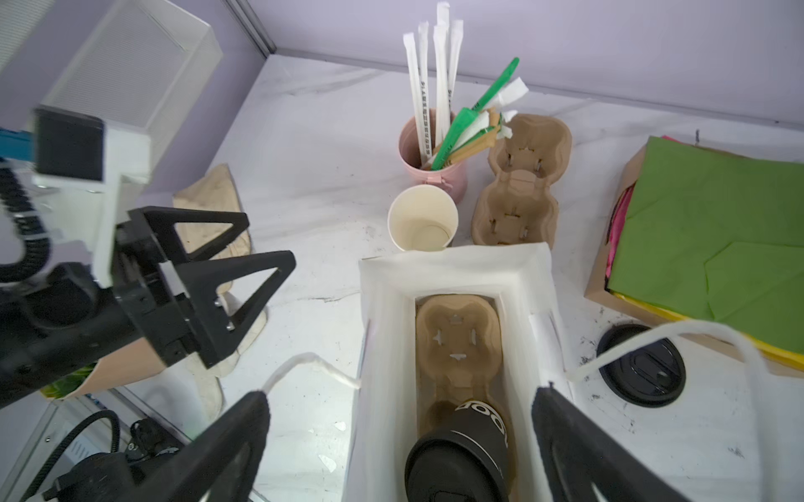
<question>which direction does the black lid at x=646, y=377 need to be dragged to reach the pink cup at x=448, y=178, right or left? Return JSON.</question>
<answer>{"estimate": "left"}</answer>
<question>quick one: in the image, would the pink cup at x=448, y=178 go down or up to get to the black lid at x=646, y=377? Return JSON.</question>
<answer>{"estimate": "down"}</answer>
